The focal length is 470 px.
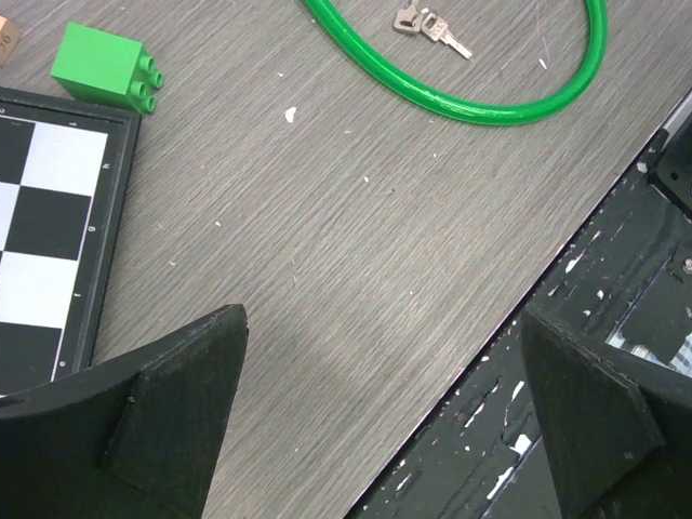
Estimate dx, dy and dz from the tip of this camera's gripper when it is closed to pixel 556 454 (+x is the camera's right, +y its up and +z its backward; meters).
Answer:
(0.042, -0.031, 0.036)

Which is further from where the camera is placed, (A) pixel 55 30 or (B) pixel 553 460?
(A) pixel 55 30

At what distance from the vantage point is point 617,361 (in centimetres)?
9.1

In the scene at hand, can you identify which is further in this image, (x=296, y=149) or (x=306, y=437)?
(x=296, y=149)

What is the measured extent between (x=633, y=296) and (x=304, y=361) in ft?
0.742

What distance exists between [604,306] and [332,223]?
0.192m

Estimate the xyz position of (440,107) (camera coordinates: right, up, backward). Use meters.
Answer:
(0.063, 0.100, -0.303)

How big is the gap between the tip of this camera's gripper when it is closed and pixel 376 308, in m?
0.141

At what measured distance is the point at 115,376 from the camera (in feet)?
0.303

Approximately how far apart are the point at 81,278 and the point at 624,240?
1.109ft

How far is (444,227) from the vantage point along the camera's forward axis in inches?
11.80

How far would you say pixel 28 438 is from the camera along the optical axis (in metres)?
0.064

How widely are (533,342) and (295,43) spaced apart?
0.256 metres

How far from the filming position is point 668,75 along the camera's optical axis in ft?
1.090

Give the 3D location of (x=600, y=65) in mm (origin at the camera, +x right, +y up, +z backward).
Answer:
(189, 144, -328)

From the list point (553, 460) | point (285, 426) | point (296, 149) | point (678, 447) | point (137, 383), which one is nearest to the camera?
point (678, 447)

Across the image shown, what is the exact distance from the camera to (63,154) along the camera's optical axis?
0.265m

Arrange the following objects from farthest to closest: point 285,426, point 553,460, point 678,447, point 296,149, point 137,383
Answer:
point 296,149
point 285,426
point 553,460
point 137,383
point 678,447

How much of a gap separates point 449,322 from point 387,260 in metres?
0.056

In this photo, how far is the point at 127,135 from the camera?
268mm

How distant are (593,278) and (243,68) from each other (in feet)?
0.881

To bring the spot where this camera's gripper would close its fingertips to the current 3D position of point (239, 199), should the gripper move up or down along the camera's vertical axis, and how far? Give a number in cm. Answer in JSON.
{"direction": "up", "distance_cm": 5.5}

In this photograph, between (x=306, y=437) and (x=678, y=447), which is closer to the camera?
(x=678, y=447)

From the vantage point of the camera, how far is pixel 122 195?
0.864 feet

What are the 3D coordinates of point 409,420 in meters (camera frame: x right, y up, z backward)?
(0.039, -0.098, -0.281)

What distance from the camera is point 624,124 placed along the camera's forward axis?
0.322 metres

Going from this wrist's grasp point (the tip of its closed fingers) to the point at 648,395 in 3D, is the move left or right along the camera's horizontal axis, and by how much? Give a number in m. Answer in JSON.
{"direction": "right", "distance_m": 0.040}
